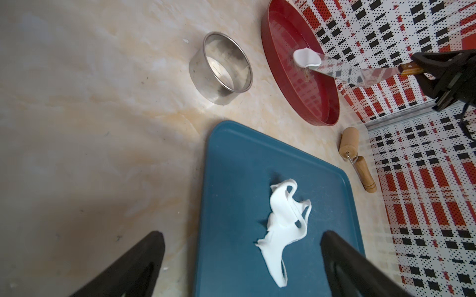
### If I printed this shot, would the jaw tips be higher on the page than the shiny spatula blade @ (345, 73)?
no

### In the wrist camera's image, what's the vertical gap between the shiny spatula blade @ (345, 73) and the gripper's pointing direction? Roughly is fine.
up by 56 millimeters

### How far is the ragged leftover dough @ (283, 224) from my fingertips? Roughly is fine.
about 131 millimeters

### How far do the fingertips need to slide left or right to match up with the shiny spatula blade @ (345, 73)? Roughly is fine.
right by 238 millimeters

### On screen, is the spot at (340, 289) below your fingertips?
yes

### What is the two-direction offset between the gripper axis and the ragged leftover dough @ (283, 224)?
right by 53 millimeters, down by 87 millimeters

